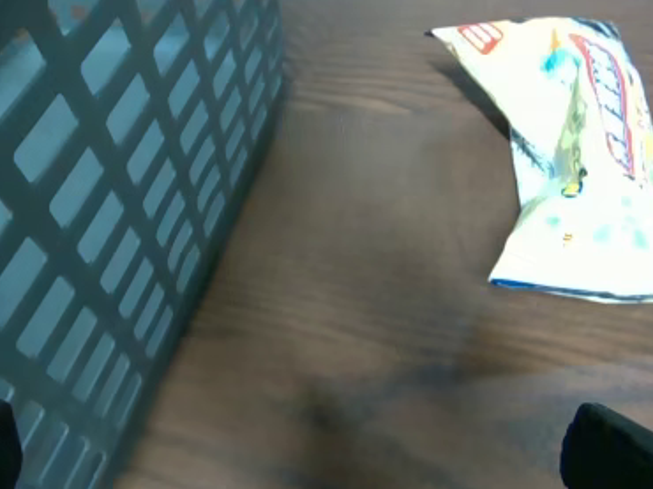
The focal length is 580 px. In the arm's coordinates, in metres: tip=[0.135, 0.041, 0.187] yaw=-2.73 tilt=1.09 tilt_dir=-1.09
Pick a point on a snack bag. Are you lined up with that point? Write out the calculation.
Snack bag: pixel (606, 246)
Where the gripper would land if it went straight down: below the picture
Error right in the picture ≈ 0.142 m
Error up in the picture ≈ 0.135 m
Picture right, in the arm's axes = (cos(yaw), sin(yaw)) = (cos(-2.73), sin(-2.73)) = (-0.916, -0.400)
Picture up, in the arm's axes = (-sin(yaw), cos(yaw)) = (0.400, -0.916)
Move = error right * picture right + error up * picture up = 0.142 * (-0.916, -0.400) + 0.135 * (0.400, -0.916) = (-0.076, -0.180) m
Goal = tip + move = (0.135, 0.041) + (-0.076, -0.180) = (0.059, -0.139) m
Length of the move = sqrt((-0.076)^2 + (-0.180)^2) = 0.195 m
Lined up (within 0.02 m)? 0.195 >= 0.02, so no
